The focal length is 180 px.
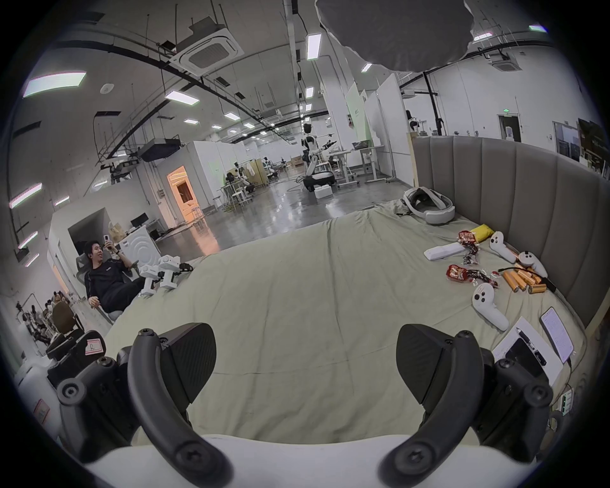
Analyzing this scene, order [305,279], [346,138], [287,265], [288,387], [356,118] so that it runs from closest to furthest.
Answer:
[288,387]
[305,279]
[287,265]
[356,118]
[346,138]

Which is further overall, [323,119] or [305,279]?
[323,119]

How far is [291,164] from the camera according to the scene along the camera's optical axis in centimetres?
656.1

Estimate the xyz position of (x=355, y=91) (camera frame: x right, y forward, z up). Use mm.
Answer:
(1029, 2720, 3096)

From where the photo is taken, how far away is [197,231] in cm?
453.9

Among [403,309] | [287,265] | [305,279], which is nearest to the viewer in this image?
[403,309]

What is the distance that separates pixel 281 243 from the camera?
896 millimetres

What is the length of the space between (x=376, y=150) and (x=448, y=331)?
13.743 ft

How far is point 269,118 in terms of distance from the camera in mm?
6179

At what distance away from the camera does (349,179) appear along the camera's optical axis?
159.98 inches

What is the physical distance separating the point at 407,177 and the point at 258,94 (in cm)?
688.5

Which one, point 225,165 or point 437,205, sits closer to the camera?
point 437,205

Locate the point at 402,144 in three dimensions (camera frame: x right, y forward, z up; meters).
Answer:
(1.490, 2.228, 1.527)

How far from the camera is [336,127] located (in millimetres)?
4802

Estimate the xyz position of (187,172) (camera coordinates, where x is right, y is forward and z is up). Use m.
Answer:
(-4.649, 5.829, 2.858)

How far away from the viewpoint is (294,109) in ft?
19.809

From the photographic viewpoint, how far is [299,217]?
9.284 feet

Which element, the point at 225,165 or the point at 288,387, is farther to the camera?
the point at 225,165

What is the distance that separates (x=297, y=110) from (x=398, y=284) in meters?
7.897

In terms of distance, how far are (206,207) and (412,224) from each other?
7343mm

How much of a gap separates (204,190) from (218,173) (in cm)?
93.1

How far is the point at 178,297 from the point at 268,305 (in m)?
0.538

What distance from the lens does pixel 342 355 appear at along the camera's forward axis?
13.01 inches
